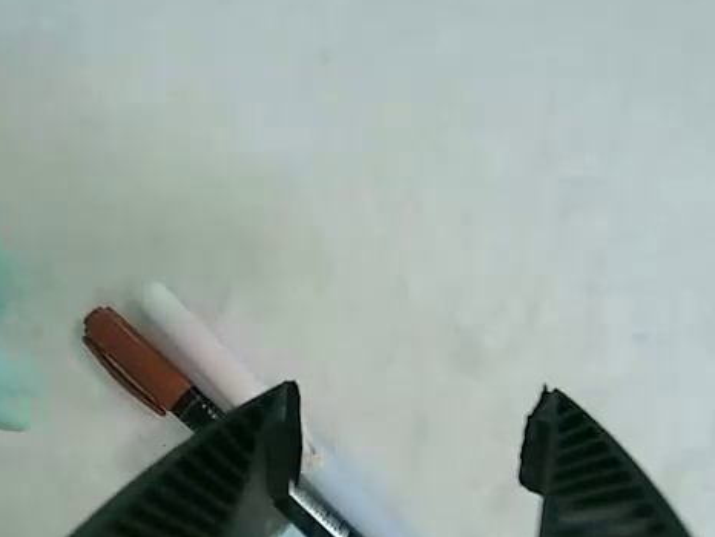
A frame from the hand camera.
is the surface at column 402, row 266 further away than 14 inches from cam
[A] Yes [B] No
B
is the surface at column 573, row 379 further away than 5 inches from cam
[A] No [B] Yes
B
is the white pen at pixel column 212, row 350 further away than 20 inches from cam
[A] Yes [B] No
B
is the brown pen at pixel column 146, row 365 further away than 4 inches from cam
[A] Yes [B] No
A
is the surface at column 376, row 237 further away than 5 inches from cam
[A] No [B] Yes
B
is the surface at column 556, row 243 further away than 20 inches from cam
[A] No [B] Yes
A
